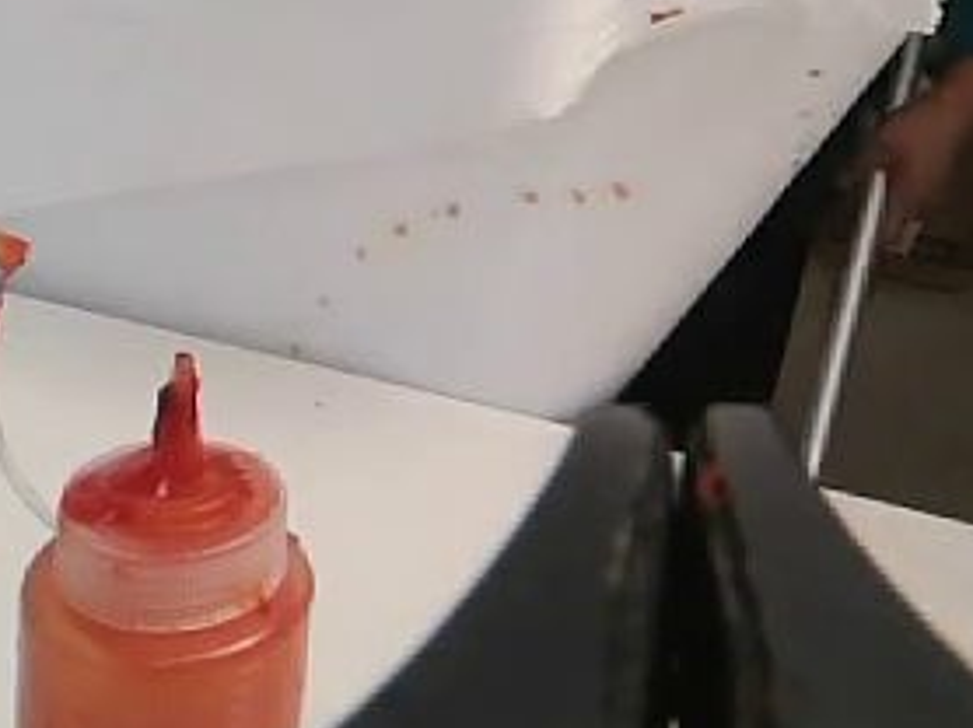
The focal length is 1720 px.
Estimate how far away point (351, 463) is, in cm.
78.8
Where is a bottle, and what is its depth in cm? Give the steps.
Location: (173, 586)
Edge pixels: (19, 630), (306, 639)
Size in the image = sqrt((306 - 19)**2 + (639 - 630)**2) = 287 px
True size ~ 6.8 cm
Distance = focal length * true size / size in the image = 1720 * 6.8 / 287 = 40.8 cm
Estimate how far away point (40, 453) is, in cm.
75.6
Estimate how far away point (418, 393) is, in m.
0.855
